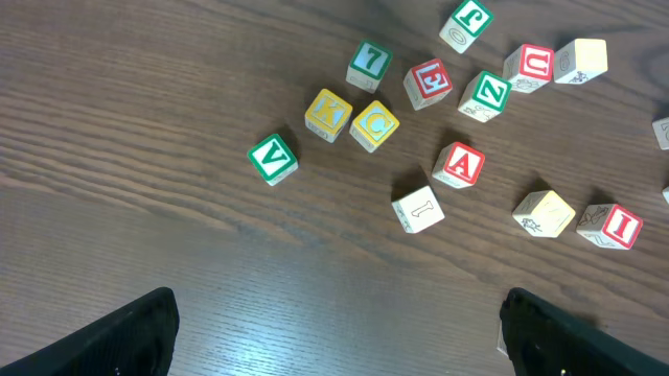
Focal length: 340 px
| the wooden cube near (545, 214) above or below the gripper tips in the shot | above |
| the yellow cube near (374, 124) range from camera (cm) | 28 |
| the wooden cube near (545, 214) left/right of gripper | right |
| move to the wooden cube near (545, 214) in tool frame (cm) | right 18 / down 7 / forward 18 |
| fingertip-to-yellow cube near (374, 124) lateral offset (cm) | right 3 |
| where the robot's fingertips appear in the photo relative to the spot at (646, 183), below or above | below |
